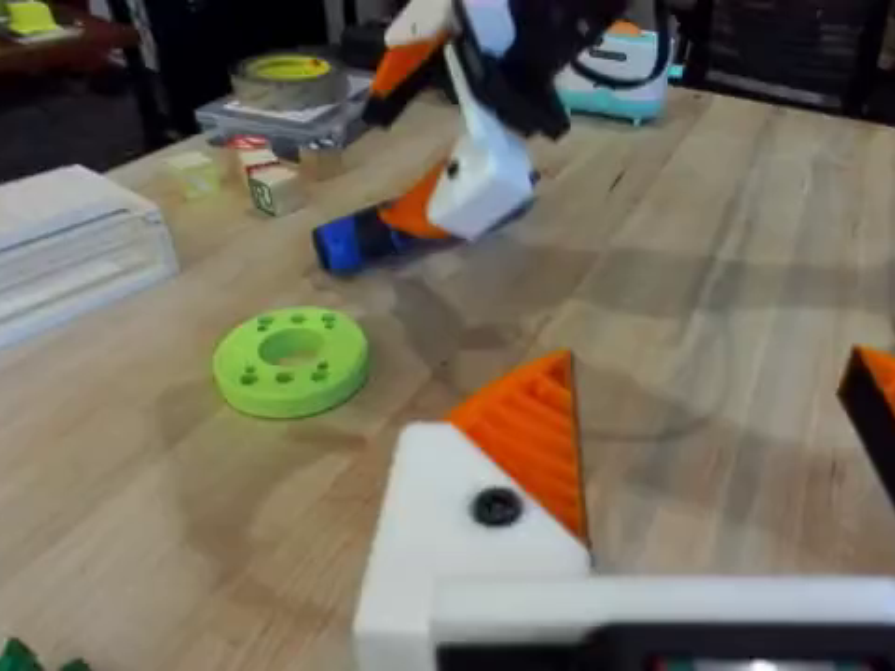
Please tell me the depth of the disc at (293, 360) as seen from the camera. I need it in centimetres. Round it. Approx. 42 centimetres.
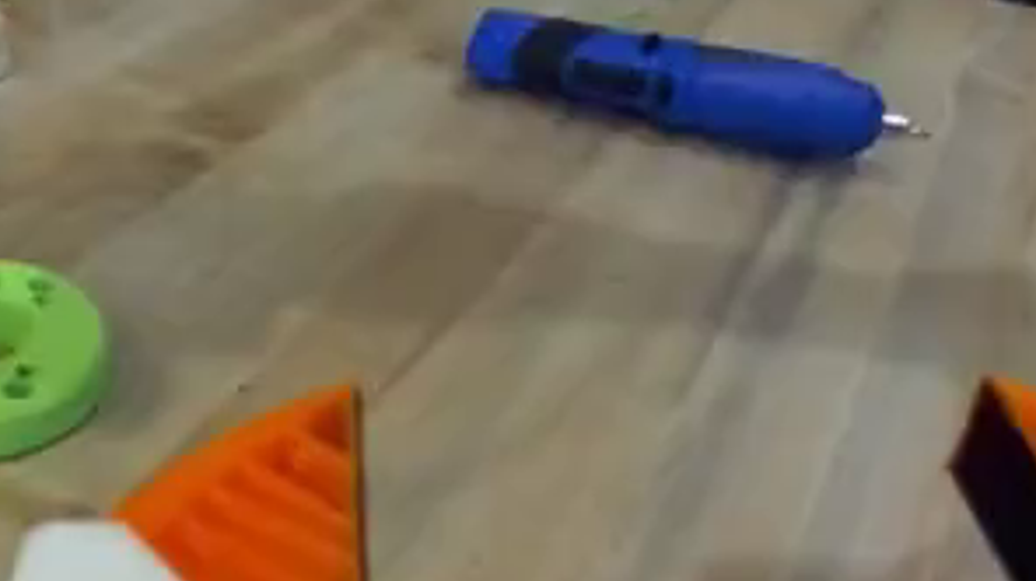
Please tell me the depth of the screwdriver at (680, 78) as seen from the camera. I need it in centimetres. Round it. Approx. 61 centimetres.
